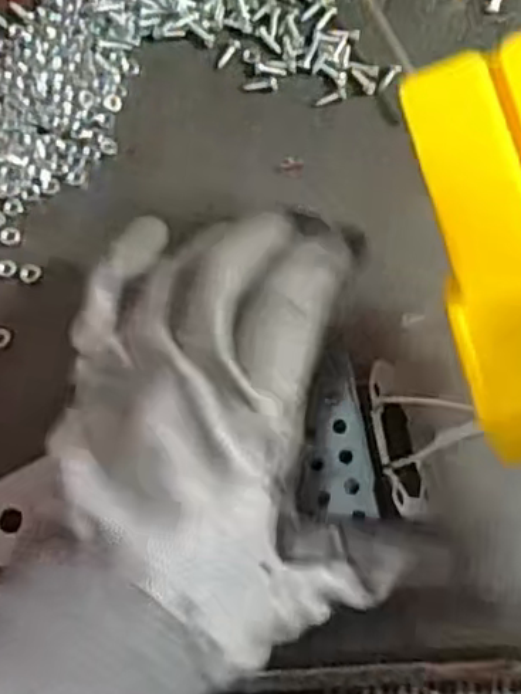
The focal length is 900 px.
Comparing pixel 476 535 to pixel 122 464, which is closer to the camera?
pixel 122 464

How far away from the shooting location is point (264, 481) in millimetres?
249

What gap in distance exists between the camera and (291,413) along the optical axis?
25.5 centimetres

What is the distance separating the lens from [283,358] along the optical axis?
0.25 m

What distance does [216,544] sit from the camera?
0.24 meters

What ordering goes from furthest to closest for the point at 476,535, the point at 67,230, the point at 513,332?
1. the point at 67,230
2. the point at 476,535
3. the point at 513,332

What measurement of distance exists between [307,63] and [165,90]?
0.06 m

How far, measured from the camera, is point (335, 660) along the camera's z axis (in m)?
0.31

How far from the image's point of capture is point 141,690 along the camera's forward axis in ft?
0.79

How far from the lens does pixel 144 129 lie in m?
0.37

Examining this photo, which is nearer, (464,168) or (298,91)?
(464,168)

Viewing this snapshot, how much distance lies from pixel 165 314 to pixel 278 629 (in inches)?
3.76

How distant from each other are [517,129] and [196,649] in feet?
0.53

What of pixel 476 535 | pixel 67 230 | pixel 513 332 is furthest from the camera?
pixel 67 230

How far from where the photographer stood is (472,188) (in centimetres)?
24.6

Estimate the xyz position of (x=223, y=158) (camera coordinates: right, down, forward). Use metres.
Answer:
(-0.015, -0.077, 0.362)

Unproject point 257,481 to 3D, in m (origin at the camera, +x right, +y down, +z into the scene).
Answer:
(0.000, 0.036, 0.248)

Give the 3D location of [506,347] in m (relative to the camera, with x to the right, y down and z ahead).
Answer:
(0.066, 0.000, 0.240)

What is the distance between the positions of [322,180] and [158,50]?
0.298ft

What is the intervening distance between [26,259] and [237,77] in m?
0.11

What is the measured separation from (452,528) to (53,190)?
19.8 cm

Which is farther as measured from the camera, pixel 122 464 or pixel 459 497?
pixel 459 497

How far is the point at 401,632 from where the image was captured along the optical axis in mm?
311
